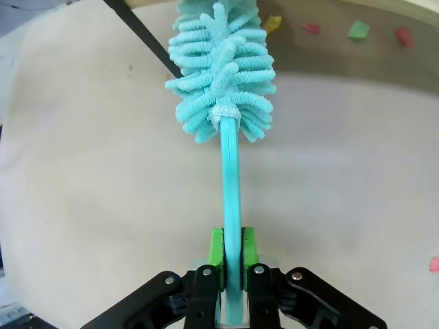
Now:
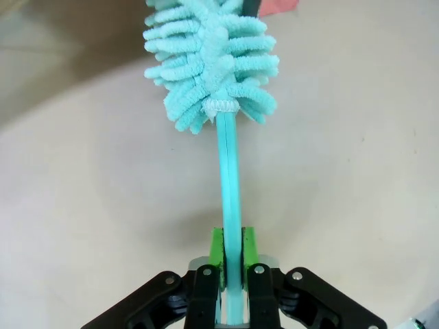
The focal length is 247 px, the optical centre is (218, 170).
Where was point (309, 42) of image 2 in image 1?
out of view
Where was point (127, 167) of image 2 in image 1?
[413, 159]
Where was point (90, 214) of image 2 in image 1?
[375, 186]
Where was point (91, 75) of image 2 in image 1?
[398, 81]
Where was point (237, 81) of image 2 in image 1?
moved
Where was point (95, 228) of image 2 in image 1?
[374, 200]
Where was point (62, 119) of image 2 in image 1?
[371, 100]
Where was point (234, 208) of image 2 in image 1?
moved
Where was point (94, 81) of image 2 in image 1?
[400, 86]
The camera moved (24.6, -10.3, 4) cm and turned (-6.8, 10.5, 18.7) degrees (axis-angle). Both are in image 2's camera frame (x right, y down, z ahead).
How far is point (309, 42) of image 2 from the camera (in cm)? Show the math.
Same point in image 1: out of view, so can't triangulate
Depth: about 20.0 cm
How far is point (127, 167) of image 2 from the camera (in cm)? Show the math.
Same point in image 1: (413, 159)
Lens distortion: too large to triangulate
Depth: about 21.4 cm
